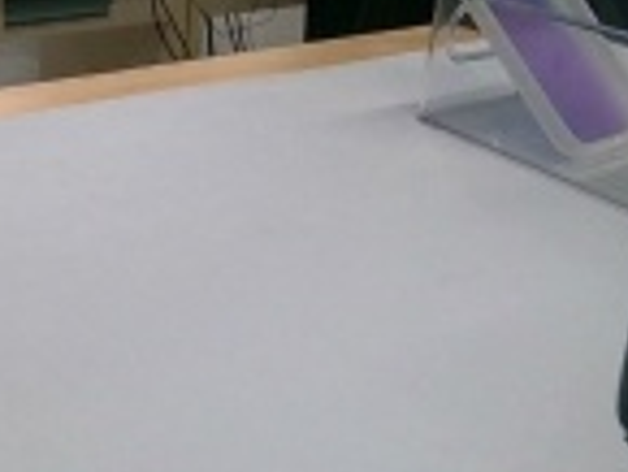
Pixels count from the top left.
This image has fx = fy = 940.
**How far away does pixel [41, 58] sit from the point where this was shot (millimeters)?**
1808mm from the camera.

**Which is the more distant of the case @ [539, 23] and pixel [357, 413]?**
The case @ [539, 23] is the farther one.

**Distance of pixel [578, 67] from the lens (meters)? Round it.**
0.48m, roughly.

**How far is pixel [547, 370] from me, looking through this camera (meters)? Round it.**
I'd estimate 0.32m.

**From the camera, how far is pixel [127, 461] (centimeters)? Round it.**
25cm or so.

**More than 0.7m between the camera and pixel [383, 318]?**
Nope.

